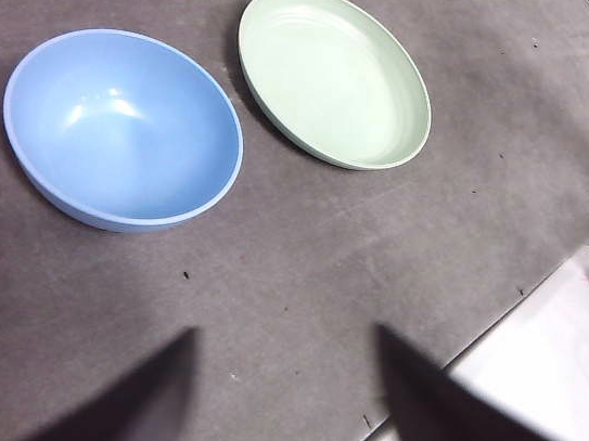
* **bowl (x, y):** [123, 128]
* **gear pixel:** gear not visible
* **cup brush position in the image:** no cup brush in view
